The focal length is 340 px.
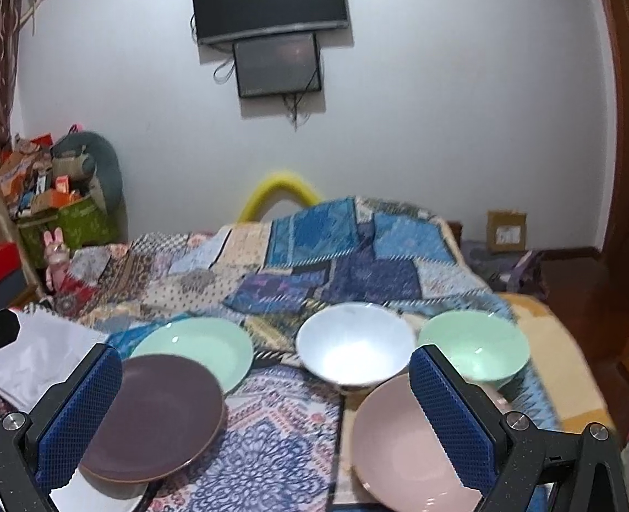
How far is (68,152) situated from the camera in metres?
1.474

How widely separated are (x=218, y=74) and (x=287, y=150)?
21.01 inches

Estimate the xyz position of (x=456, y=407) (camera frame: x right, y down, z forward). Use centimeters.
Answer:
(4.2, 4.2, 8.5)

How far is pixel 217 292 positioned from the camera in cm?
73.3

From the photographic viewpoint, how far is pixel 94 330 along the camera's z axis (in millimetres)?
672

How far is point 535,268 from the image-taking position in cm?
144.0

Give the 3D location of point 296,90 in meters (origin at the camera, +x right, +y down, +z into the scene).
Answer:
(-0.065, -0.767, 1.456)

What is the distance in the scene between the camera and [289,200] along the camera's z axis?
1.735m

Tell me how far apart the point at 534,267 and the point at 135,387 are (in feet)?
5.484

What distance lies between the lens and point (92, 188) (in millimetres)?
1523

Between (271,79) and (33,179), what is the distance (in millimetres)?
1387

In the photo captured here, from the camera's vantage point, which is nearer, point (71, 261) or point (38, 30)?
point (71, 261)

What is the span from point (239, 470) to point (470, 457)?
0.287 metres

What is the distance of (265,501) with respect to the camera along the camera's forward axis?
249 millimetres

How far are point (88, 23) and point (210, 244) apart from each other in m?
1.665

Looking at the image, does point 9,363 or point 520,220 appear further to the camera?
point 520,220

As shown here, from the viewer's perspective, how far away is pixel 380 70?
4.797 ft

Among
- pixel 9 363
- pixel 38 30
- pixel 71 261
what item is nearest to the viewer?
pixel 9 363

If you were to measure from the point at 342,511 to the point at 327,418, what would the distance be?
0.114 meters

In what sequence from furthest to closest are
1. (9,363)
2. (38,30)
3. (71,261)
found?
(38,30) > (71,261) > (9,363)

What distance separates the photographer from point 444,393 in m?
0.093

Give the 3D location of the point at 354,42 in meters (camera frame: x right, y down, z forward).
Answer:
(0.228, -1.022, 1.407)
